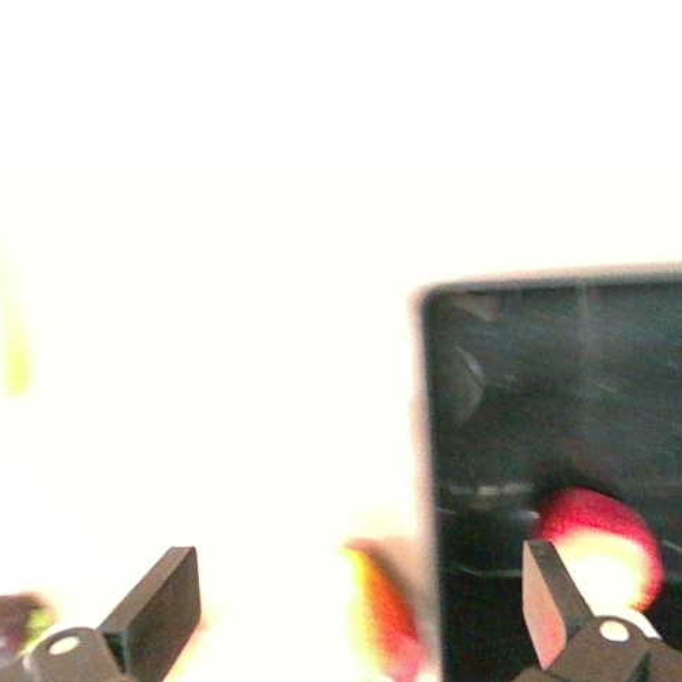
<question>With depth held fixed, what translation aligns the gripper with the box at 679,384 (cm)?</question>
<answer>18.5 cm right, 2.3 cm up</answer>
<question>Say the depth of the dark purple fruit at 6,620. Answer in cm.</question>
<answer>Approximately 44.4 cm</answer>
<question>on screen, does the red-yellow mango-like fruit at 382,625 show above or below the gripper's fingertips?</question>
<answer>Below</answer>
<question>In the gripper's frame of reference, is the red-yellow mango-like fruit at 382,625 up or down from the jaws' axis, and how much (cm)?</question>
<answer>15.7 cm down</answer>
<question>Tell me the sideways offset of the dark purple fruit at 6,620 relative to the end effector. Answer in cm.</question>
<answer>31.0 cm left</answer>
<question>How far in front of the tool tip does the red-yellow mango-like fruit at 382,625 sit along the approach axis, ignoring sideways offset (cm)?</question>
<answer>Approximately 21.6 cm</answer>
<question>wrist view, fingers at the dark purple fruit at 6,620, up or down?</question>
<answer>Down</answer>
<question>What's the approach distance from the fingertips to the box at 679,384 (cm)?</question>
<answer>Approximately 18.1 cm</answer>
